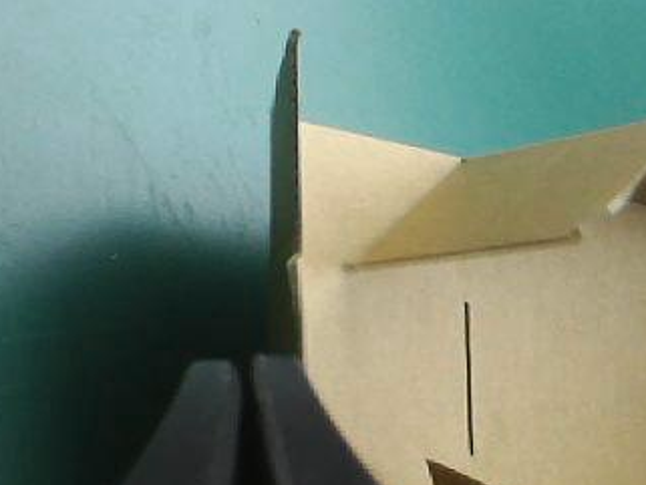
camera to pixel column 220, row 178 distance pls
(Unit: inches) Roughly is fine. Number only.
15

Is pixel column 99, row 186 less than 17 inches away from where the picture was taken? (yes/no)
Yes.

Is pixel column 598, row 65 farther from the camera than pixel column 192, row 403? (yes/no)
Yes.

